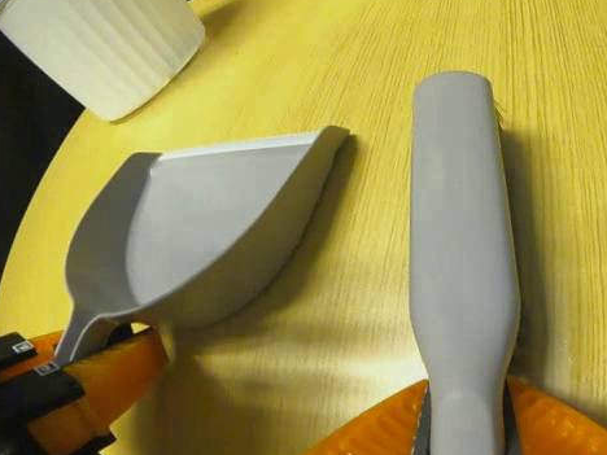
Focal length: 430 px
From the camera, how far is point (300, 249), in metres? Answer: 0.211 metres
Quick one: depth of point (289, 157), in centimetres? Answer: 25.3 centimetres
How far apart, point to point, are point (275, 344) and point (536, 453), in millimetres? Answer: 132 millimetres
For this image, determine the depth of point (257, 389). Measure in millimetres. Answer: 187 millimetres
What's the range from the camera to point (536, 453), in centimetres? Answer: 8.3 centimetres
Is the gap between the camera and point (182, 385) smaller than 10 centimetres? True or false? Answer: False
